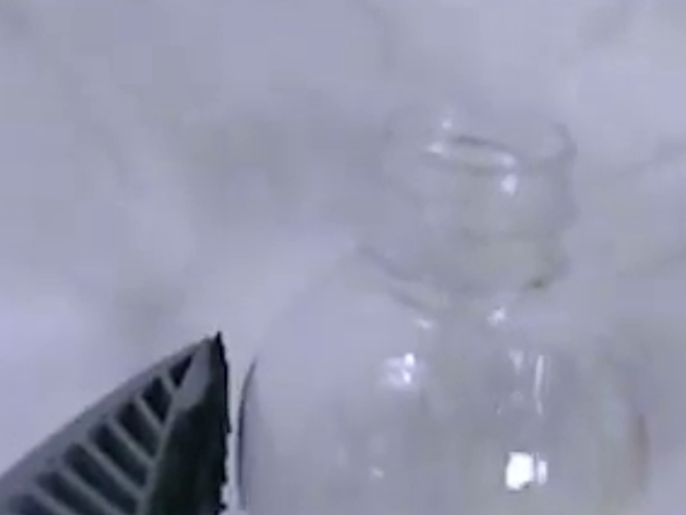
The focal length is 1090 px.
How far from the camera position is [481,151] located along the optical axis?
124 millimetres

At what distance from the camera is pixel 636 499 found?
0.466 feet

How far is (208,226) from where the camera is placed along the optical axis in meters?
0.126

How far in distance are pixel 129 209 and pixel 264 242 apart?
0.016 m

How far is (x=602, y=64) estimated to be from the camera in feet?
0.398

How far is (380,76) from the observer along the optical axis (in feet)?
0.395

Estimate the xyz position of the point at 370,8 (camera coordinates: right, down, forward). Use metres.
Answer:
(0.003, -0.027, 0.117)

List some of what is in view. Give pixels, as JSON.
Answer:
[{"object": "open bottle", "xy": [440, 431]}]

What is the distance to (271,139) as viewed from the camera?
123 millimetres

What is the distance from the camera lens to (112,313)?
130 millimetres

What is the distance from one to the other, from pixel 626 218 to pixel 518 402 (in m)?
0.025

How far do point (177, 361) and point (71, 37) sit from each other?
3.7 cm

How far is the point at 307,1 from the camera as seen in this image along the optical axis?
11.6 cm

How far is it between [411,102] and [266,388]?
3.7 cm

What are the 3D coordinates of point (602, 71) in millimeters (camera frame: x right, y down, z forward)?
(29, -21, 122)
